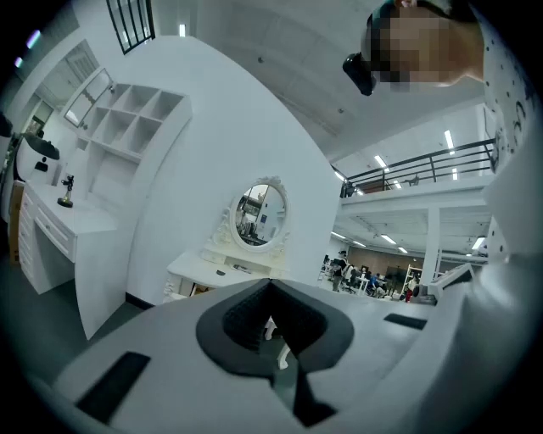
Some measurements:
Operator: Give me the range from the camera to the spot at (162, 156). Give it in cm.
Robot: 81.2 centimeters
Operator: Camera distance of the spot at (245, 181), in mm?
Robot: 1103 millimeters
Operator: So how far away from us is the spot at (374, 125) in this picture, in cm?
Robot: 301.1 centimeters
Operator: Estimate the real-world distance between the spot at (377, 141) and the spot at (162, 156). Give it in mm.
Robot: 5946 millimeters
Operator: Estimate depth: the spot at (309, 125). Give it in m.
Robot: 4.227 meters
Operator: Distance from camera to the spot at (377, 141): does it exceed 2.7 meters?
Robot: Yes
